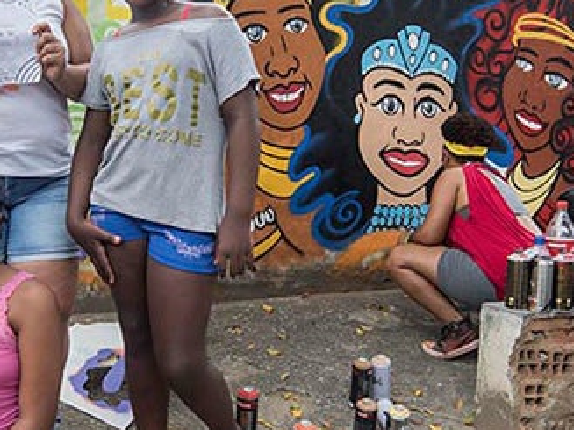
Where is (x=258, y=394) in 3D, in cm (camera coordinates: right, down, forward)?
(-13, 78, 341)

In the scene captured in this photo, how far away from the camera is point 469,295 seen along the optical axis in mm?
4038

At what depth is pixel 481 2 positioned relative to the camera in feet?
16.7

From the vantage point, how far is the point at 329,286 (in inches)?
195

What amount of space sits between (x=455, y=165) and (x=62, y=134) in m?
2.36

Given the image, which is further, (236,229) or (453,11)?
(453,11)

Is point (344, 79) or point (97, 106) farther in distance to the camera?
point (344, 79)

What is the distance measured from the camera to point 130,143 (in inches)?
89.7

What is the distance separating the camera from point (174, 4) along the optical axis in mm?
2323

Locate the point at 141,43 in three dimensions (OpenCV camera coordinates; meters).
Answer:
(-0.43, -0.51, 2.26)

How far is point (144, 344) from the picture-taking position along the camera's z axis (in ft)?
8.03

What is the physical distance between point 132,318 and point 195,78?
78cm

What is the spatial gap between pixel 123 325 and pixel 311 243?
97.6 inches

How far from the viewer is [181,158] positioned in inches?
89.5

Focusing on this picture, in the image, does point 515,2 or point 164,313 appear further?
point 515,2

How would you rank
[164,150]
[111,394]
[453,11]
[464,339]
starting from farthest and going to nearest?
[453,11]
[464,339]
[111,394]
[164,150]

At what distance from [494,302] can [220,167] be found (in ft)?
5.79

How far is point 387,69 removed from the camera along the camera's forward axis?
483 cm

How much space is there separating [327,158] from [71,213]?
2.57m

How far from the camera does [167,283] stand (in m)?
2.30

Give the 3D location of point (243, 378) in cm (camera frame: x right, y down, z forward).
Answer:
(-22, 78, 372)

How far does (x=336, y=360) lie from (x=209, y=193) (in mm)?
1934

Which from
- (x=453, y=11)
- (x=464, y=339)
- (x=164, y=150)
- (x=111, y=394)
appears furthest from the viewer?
(x=453, y=11)
